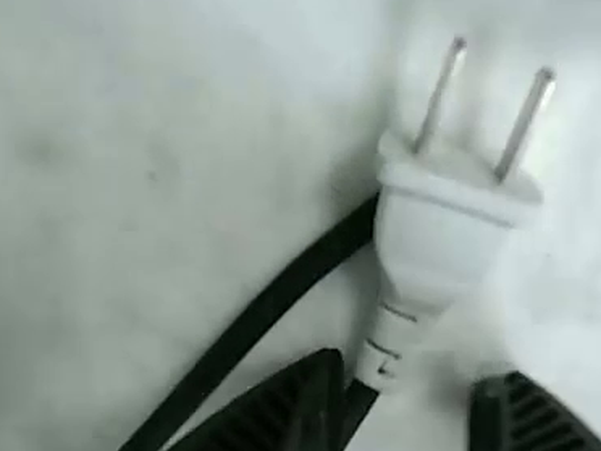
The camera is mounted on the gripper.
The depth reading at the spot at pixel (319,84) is 4.7 in.
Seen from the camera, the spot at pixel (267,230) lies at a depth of 4.9 in.
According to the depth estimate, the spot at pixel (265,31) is 4.7 in from the camera.
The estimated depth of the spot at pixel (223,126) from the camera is 4.8 in.
